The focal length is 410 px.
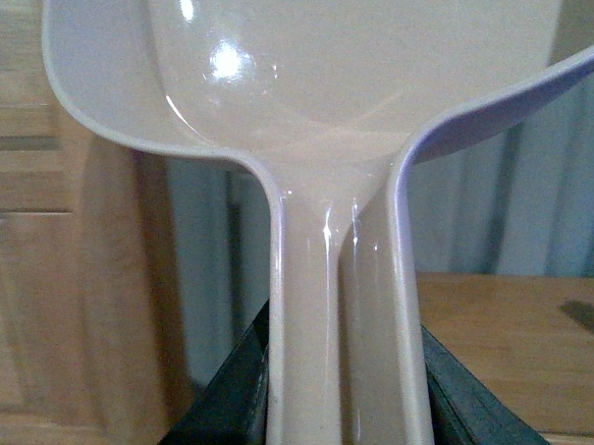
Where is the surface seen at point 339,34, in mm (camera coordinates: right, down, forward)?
(19, -83, 178)

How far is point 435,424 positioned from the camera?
73mm

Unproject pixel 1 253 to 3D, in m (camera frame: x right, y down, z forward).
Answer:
(-0.242, 0.025, 0.328)

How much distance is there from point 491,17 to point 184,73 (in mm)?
136

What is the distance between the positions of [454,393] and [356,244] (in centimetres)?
3.4

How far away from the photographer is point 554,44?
0.15 meters

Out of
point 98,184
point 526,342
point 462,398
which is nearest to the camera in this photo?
point 462,398

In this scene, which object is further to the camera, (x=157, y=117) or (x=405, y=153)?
(x=157, y=117)

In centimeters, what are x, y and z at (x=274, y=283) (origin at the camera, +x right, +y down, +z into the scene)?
(-0.4, 1.2, 7.8)

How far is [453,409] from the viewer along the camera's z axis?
0.218 ft

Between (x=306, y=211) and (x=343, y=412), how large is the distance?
43 millimetres

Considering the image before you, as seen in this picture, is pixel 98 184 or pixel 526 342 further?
pixel 526 342

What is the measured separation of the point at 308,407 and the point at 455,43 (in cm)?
15.3

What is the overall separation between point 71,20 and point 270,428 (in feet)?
0.58

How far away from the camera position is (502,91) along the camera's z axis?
0.08 metres

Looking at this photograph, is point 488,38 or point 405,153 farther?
point 488,38

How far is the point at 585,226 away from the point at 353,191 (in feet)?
2.73

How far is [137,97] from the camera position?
0.602 ft

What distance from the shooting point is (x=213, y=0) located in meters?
0.20

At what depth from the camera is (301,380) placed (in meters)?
0.08

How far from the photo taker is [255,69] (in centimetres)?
18.7

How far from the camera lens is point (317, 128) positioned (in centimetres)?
17.5

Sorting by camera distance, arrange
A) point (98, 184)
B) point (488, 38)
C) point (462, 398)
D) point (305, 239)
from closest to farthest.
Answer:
1. point (462, 398)
2. point (305, 239)
3. point (488, 38)
4. point (98, 184)
